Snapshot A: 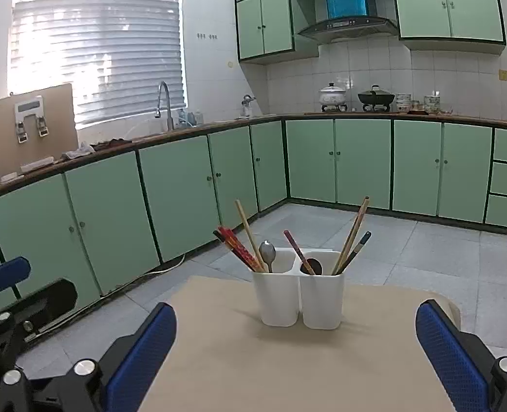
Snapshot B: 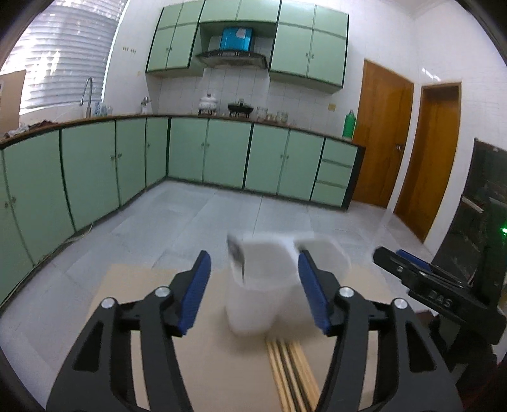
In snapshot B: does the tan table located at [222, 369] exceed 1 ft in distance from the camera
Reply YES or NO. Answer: NO
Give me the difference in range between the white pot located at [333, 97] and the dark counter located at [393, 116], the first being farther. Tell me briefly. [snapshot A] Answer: 1.5 ft.
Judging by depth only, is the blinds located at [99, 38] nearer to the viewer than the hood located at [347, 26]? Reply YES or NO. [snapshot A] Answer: YES
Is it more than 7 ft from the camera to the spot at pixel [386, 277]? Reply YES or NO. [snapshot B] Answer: NO
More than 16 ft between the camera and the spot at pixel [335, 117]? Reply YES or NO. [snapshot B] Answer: NO
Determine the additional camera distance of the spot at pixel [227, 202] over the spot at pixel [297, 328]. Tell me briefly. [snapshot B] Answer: Something like 5.2 ft.
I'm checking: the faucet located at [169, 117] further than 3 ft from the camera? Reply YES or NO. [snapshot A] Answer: YES
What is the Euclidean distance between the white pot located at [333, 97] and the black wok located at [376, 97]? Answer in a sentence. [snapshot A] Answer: The distance is about 1.2 ft.
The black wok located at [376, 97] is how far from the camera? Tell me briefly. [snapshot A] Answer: 6.9 ft or so.
